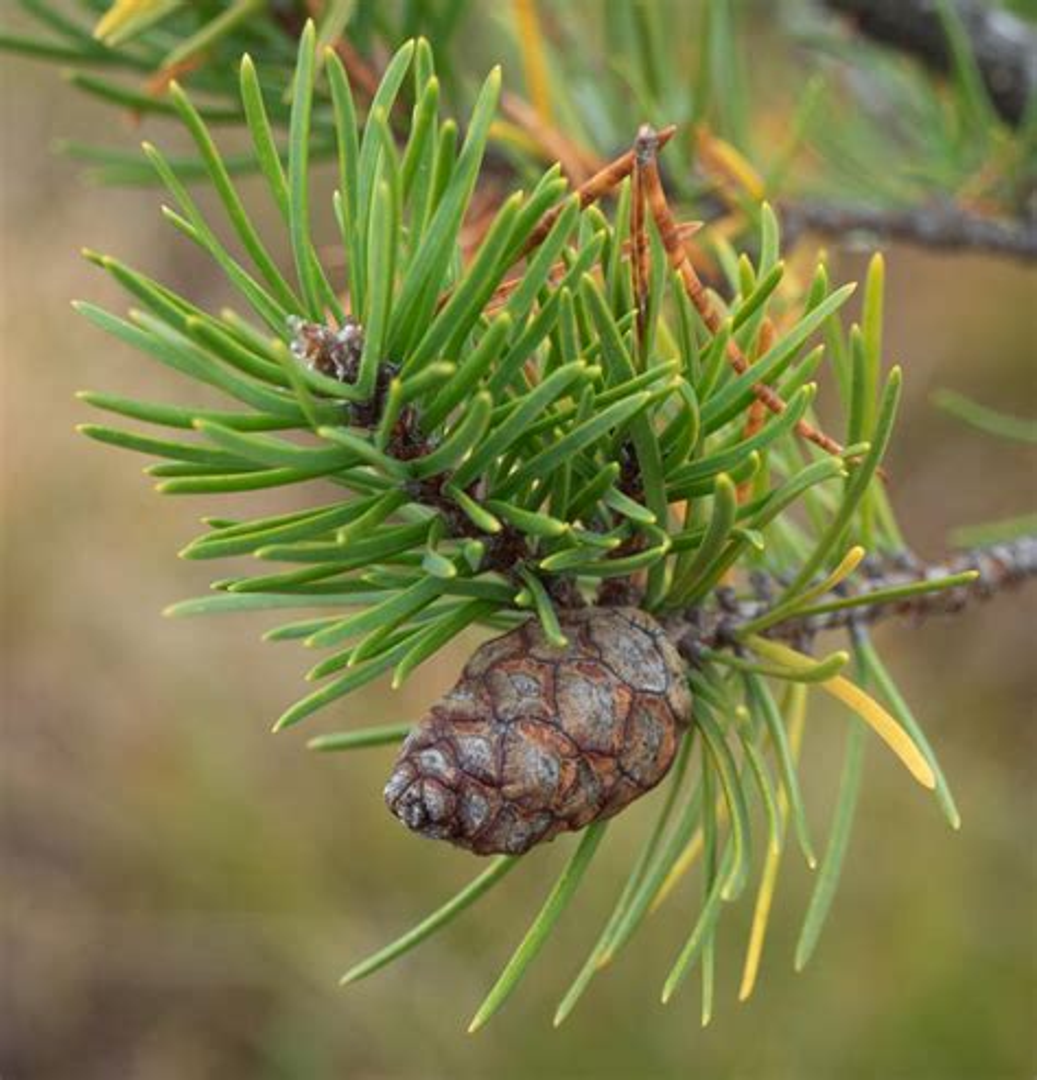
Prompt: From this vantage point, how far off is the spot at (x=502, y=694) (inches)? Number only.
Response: 8.8

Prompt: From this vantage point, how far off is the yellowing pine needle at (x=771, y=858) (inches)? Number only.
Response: 9.4

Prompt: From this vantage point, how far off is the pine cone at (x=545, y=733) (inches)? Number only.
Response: 8.7

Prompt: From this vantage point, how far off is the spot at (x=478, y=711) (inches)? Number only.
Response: 8.7

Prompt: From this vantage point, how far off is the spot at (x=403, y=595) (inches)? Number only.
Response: 8.8

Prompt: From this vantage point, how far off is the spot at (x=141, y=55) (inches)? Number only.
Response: 12.5

